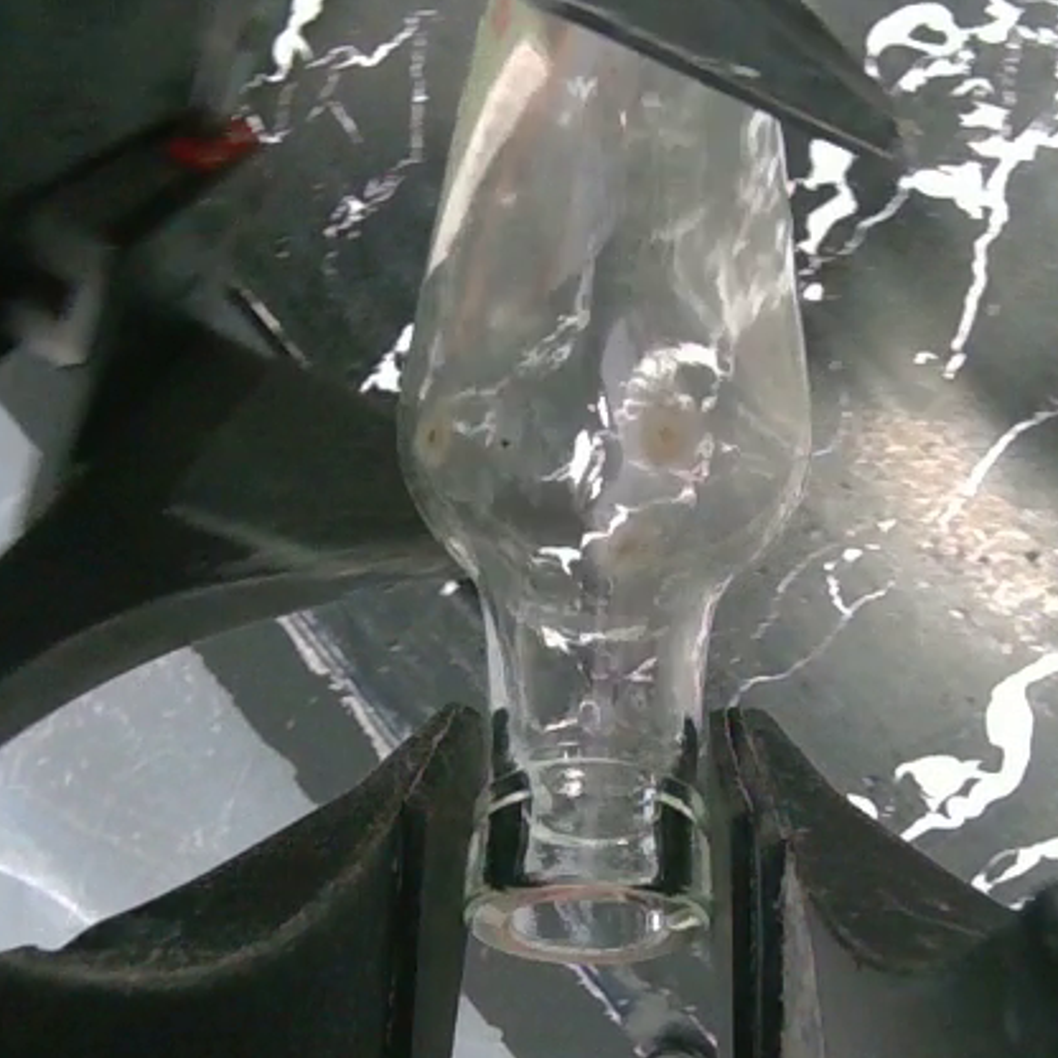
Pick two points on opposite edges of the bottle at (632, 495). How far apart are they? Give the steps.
Actual size ~ 5.5 cm
Edge pixels: (402, 446), (777, 527)
Size in pixels = sqrt((777 - 402)**2 + (527 - 446)**2) = 384 px
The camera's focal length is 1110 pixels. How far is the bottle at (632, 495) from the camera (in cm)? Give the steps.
Depth = focal length * actual size / size in pixels = 1110 * 5.5 / 384 = 15.9 cm
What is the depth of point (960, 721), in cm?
31.4
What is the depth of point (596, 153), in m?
0.158
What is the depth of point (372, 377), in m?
0.371
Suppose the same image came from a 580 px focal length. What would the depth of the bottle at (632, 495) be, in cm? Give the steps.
Depth = focal length * actual size / size in pixels = 580 * 5.5 / 384 = 8.3 cm
